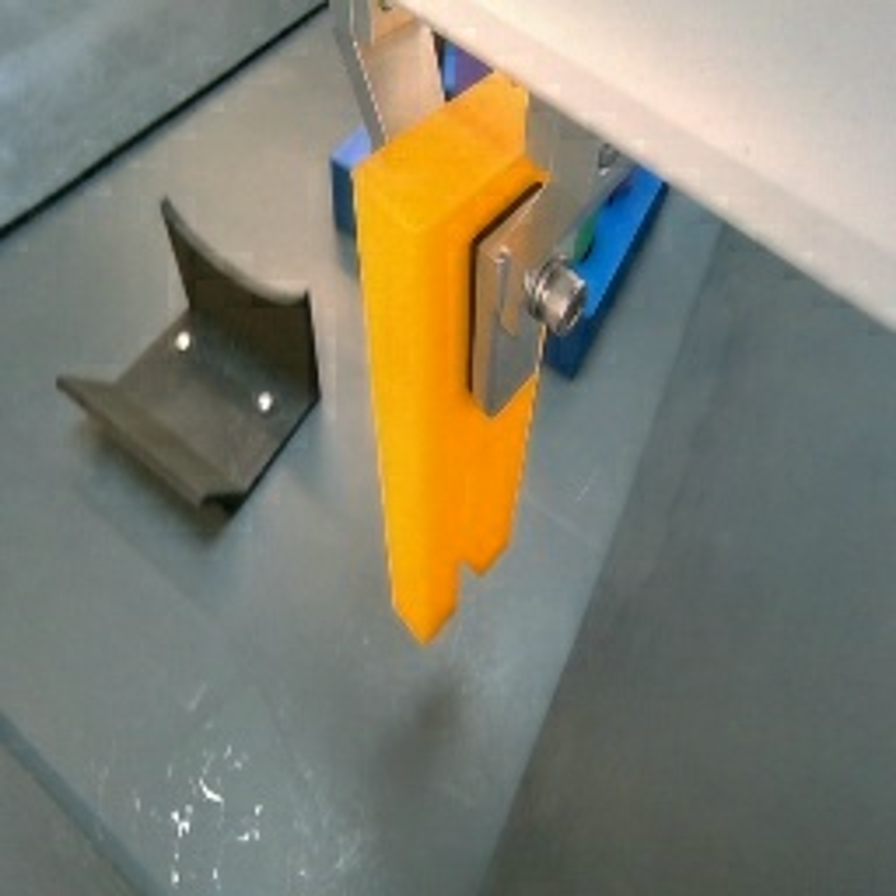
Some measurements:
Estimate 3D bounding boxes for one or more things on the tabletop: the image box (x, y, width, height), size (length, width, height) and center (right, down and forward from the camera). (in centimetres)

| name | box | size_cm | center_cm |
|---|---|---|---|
| black curved bracket | [56, 200, 262, 308] | [12.1, 10.7, 6.2] | [-16.4, -3.5, 34.7] |

